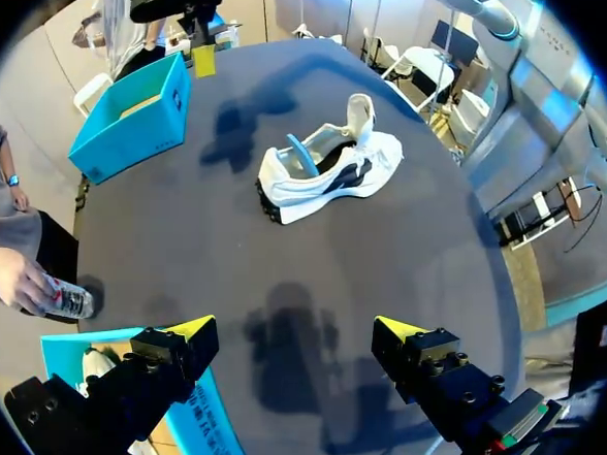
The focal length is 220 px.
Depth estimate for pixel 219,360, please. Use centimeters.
Approximately 26.4 cm
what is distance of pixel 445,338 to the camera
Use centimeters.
Approximately 6.4 cm
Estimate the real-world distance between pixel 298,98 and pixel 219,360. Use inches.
Approximately 23.8 in
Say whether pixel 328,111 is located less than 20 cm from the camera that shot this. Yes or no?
No
